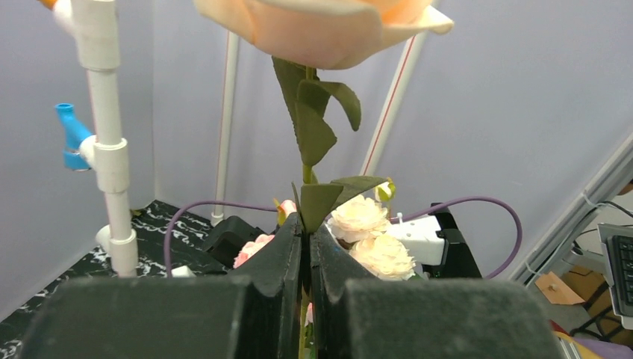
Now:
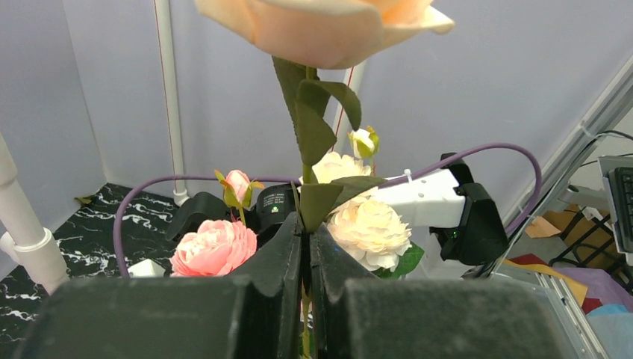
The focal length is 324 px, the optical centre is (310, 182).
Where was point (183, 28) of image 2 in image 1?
[244, 81]
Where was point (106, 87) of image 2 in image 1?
[172, 120]
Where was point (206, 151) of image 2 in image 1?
[246, 182]
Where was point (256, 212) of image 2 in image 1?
hidden
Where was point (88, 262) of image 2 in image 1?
hidden
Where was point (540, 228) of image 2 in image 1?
[562, 295]
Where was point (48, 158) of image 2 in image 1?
hidden
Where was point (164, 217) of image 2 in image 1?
[200, 235]
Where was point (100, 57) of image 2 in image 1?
[172, 96]
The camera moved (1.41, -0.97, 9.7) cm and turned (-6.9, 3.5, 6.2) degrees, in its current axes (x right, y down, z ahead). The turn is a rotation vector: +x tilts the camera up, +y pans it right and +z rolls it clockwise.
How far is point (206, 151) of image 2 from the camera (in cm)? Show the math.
Match in image 1: (246, 182)
Lens distortion: small
Without the rotation = (246, 182) rotated by (6.9, -3.5, -6.2) degrees = (223, 151)
Shift in x = 223 - 206 = 17 px
Pixels from centre = 223 - 310 = -87 px
Depth = (focal length · move right - pixels from centre · move ahead) / shift = (324 · 1.41 - (-87) · 9.7) / 17 = (456.84 - (-843.9)) / 17 = 1300.74 / 17 = 76.5 cm
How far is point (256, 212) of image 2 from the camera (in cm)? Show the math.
Match in image 1: hidden, so can't triangulate
Depth by eye ≈ 39.1 cm
